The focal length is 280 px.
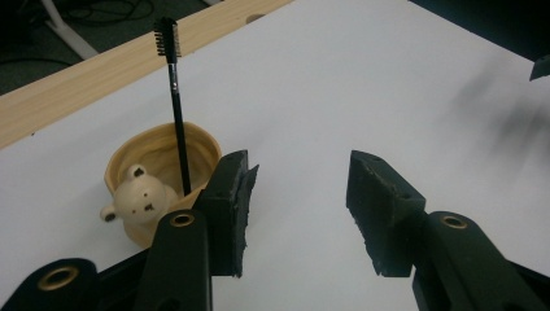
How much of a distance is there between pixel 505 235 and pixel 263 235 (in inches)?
9.77

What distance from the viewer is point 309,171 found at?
0.30 m

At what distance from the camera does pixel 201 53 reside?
0.38m

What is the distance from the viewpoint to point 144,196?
0.15m

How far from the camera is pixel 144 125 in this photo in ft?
1.00

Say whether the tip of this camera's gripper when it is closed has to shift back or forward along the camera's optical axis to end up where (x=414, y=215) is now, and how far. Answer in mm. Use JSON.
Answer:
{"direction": "back", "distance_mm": 41}

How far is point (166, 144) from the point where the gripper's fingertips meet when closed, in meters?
0.14

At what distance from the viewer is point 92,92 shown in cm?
34.7

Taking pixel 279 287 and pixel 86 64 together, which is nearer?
pixel 279 287

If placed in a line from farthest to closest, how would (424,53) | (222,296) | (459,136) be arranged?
(424,53) > (459,136) > (222,296)

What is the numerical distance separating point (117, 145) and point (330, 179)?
224 mm

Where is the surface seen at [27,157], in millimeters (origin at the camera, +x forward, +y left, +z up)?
(269, 239, -2)

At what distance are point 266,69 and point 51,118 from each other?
0.866 ft

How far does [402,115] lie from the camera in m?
0.37

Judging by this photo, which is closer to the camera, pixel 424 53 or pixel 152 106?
pixel 152 106

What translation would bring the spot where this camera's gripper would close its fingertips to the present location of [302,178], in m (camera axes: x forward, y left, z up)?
(0.181, -0.019, -0.016)

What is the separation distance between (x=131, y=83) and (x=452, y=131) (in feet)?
1.33

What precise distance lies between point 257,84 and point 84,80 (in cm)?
22.0

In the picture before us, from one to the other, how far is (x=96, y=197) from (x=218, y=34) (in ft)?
0.99

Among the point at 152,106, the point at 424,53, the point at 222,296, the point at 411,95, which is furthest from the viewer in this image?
the point at 424,53

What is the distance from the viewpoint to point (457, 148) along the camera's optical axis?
0.35 m

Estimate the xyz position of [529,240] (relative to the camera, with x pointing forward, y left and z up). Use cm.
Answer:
(28.7, -26.1, -8.7)

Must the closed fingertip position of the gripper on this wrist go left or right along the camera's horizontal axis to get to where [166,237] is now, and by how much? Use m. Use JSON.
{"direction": "left", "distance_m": 0.034}

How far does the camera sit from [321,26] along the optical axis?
0.45m

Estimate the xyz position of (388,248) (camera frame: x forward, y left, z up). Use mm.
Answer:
(76, -30, -25)

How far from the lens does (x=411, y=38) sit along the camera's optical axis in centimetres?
46.8

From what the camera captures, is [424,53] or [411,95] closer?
[411,95]
